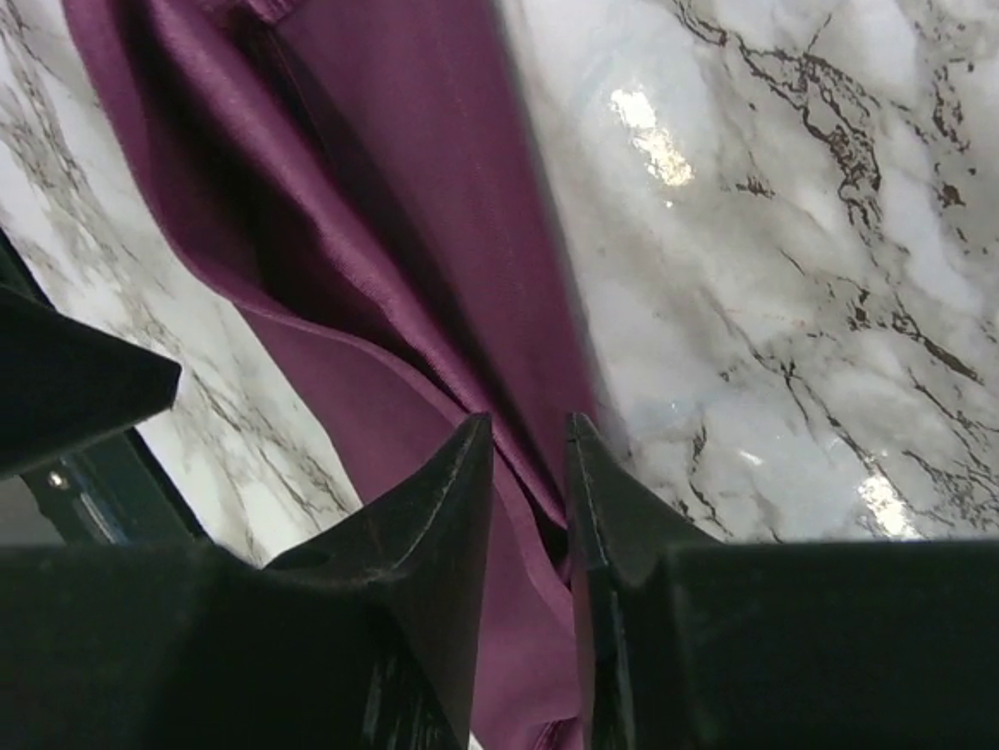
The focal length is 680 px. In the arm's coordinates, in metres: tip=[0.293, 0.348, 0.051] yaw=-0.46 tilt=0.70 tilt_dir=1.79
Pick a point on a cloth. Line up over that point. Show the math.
Cloth: at (312, 105)
Where the gripper would land: (583, 383)
Offset right in the picture ≈ -0.074 m
Offset up in the picture ≈ 0.067 m
Picture right, in the arm's axes = (cos(yaw), sin(yaw)) = (cos(-0.46), sin(-0.46)) = (0.896, -0.444)
Picture up, in the arm's axes = (-sin(yaw), cos(yaw)) = (0.444, 0.896)
Move = offset right × picture right + offset up × picture up = -0.074 × (0.896, -0.444) + 0.067 × (0.444, 0.896) = (-0.037, 0.093) m
Goal = tip + move = (0.293, 0.348) + (-0.037, 0.093) = (0.256, 0.441) m
Length of the move = √((-0.037)² + 0.093²) = 0.100 m
Already lined up (within 0.02 m)? 0.100 ≥ 0.02, so no
